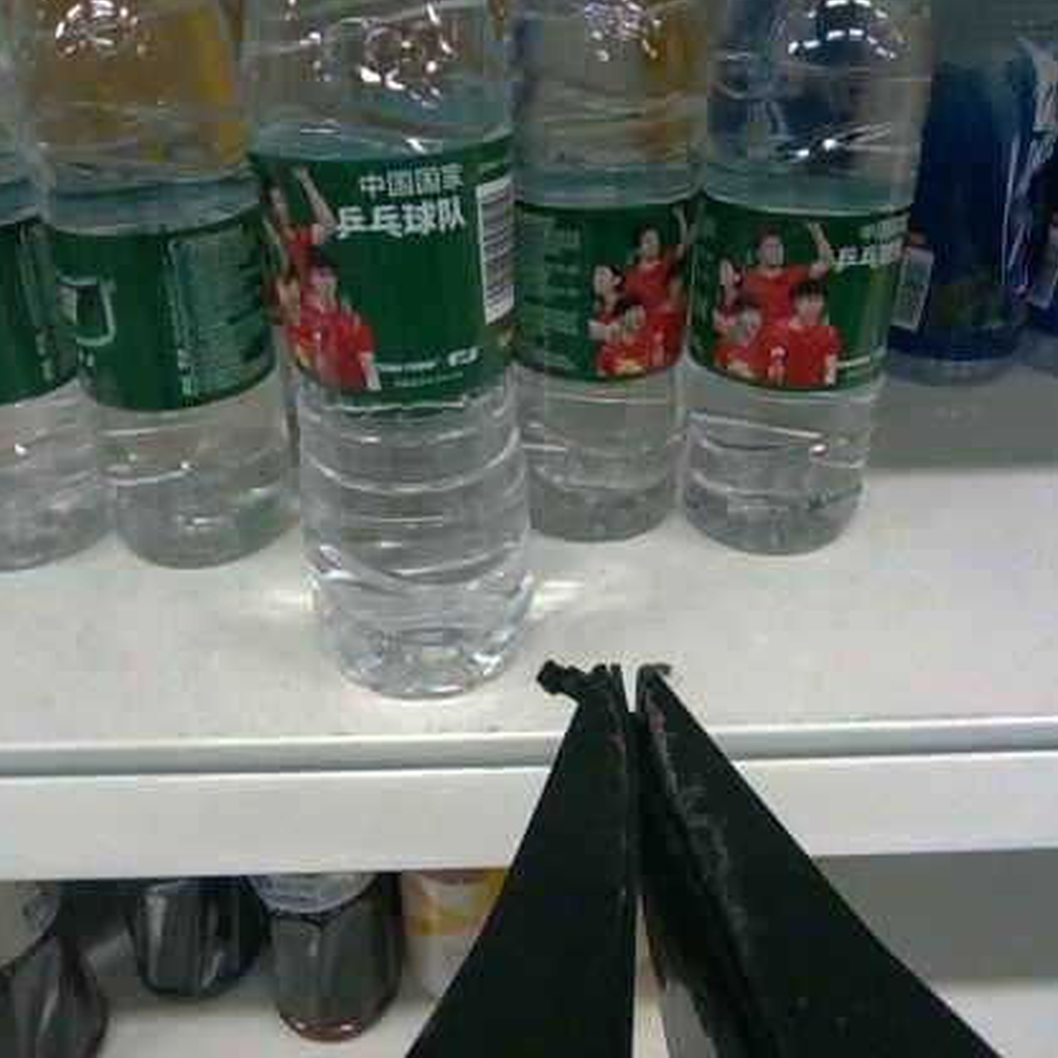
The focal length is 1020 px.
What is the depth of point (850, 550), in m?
0.345
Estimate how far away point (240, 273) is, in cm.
30.0
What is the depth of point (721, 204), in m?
0.297
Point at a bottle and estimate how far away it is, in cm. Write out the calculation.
Position in the image: (822, 67)
Opposite edges: (702, 176), (906, 206)
Size in the image = √((906 - 702)² + (206 - 176)²) = 206 px
Physical size ≈ 5.8 cm
Distance from the camera = focal length × physical size / size in the image = 1020 × 5.8 / 206 = 28.7 cm
